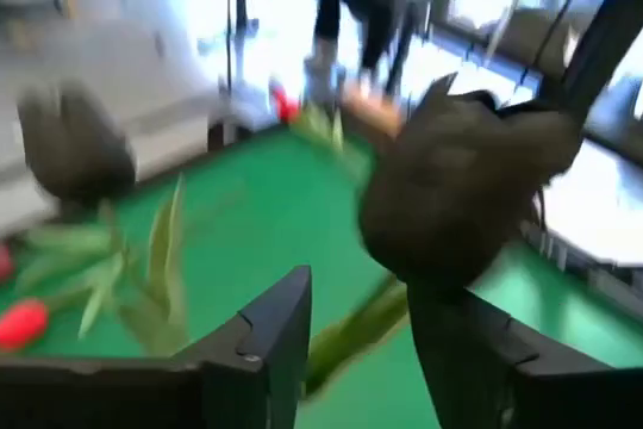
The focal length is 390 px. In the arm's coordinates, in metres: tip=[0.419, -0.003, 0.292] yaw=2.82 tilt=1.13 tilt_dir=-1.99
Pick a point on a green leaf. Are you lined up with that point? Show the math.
Green leaf: pixel (102, 279)
Spot straight below the gripper: (312, 367)
Gap right in the picture: about -0.187 m
Gap up in the picture: about 0.180 m
Picture right, in the arm's axes = (cos(yaw), sin(yaw)) = (cos(2.82), sin(2.82)) = (-0.949, 0.316)
Picture up, in the arm's axes = (-sin(yaw), cos(yaw)) = (-0.316, -0.949)
Move = gap right * picture right + gap up * picture up = -0.187 * (-0.949, 0.316) + 0.180 * (-0.316, -0.949) = (0.121, -0.230) m
Goal = tip + move = (0.419, -0.003) + (0.121, -0.230) = (0.540, -0.233) m
Length of the move = sqrt(0.121^2 + (-0.230)^2) = 0.260 m
Lined up (within 0.02 m)? 0.260 >= 0.02, so no
